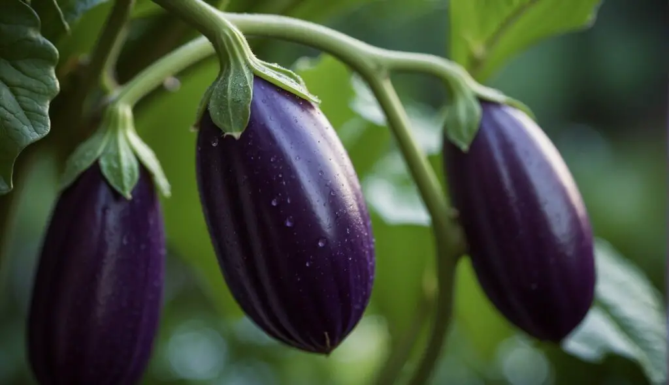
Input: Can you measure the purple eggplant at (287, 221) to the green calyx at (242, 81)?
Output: ~2.3 inches
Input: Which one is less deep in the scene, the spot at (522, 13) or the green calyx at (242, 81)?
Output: the green calyx at (242, 81)
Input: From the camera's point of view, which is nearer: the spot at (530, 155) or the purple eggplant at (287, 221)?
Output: the purple eggplant at (287, 221)
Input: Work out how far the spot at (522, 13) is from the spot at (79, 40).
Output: ~10.2 inches
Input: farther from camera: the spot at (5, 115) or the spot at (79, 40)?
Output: the spot at (79, 40)
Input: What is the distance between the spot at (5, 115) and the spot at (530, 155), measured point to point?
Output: ~9.5 inches
